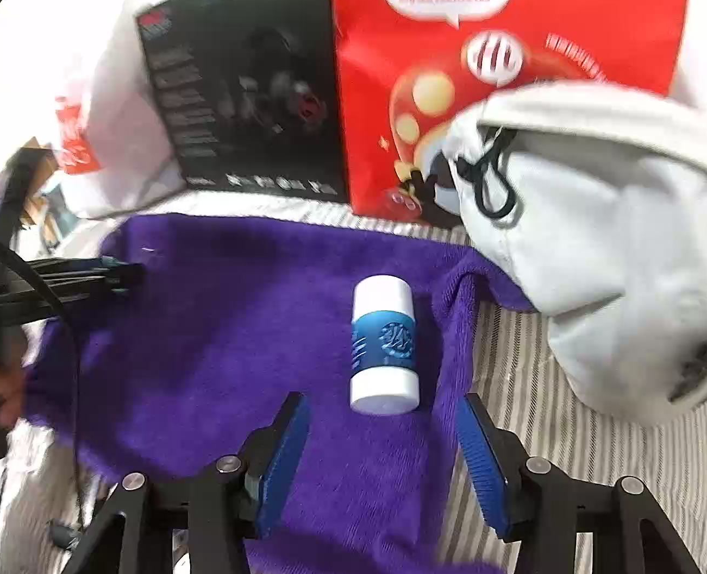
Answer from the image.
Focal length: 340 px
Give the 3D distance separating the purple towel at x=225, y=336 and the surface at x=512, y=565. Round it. about 9 in
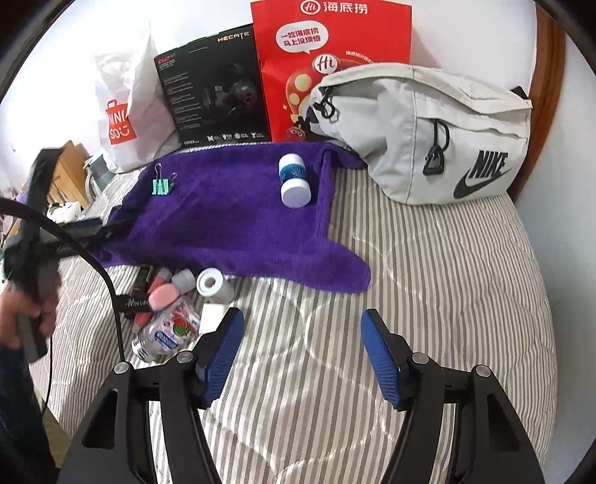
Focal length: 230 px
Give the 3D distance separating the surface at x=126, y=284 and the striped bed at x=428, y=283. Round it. about 15 in
